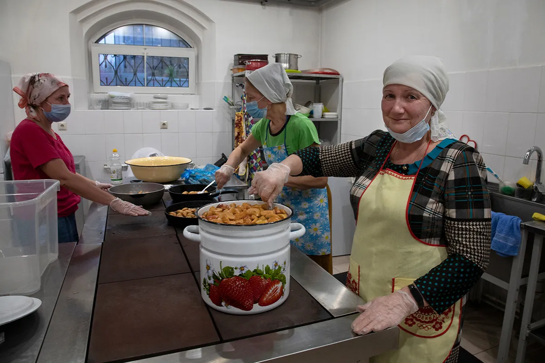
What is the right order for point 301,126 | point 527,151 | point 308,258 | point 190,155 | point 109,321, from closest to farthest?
point 109,321 → point 308,258 → point 301,126 → point 527,151 → point 190,155

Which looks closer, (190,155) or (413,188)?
(413,188)

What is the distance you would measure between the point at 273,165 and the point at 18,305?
2.91ft

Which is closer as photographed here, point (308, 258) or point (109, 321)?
point (109, 321)

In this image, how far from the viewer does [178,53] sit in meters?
4.59

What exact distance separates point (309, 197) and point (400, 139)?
93 cm

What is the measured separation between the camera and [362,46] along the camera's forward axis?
404 centimetres

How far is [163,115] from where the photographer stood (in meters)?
4.29

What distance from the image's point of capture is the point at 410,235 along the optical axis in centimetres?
128

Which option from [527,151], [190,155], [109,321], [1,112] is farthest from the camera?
[190,155]

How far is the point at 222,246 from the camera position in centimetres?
106

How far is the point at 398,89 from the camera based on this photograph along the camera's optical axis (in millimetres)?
1272

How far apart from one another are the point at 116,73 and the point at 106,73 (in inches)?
3.6

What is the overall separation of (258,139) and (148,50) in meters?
2.66

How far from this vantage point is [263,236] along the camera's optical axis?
41.5 inches

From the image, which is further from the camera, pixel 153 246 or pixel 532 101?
pixel 532 101

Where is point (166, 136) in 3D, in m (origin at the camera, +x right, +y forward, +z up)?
(-1.13, 4.33, 0.48)

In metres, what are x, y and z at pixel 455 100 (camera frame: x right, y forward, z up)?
(1.36, 3.03, 0.60)

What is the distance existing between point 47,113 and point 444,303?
212 cm

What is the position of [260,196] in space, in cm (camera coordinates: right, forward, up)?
(-4, 136, -5)

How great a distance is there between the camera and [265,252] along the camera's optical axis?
1.06 metres

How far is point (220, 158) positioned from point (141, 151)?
87 cm

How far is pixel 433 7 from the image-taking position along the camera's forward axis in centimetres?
318
